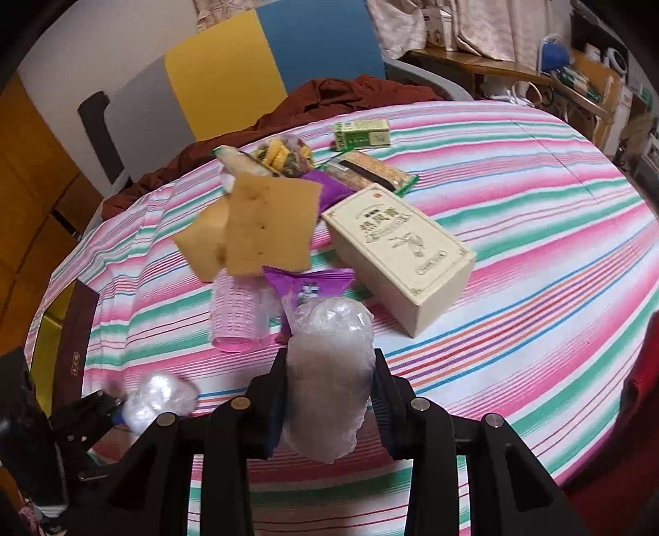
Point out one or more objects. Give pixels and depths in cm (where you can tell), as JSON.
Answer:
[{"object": "striped tablecloth", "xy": [536, 289], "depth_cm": 15.7}, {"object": "clear wad", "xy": [330, 371]}]

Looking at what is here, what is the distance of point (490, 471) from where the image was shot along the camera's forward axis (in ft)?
0.14

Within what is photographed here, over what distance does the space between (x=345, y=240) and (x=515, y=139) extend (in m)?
0.36

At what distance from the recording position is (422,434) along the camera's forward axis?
0.06 m

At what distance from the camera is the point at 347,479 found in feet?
0.42

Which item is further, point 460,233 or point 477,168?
point 477,168

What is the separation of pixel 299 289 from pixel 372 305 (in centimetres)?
6.2

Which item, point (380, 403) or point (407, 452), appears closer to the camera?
point (407, 452)

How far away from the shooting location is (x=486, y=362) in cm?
14.4

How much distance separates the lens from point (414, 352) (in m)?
0.16

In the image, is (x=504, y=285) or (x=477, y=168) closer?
(x=504, y=285)

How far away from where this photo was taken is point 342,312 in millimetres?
101

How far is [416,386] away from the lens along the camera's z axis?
150 millimetres

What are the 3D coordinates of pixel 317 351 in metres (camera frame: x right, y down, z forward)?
(-0.004, 0.023, 0.092)

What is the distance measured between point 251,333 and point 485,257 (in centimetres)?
19.5

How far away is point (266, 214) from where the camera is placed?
0.16 m

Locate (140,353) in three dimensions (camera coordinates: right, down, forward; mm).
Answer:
(-204, 71, 214)

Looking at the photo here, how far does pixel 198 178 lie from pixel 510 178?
0.48m
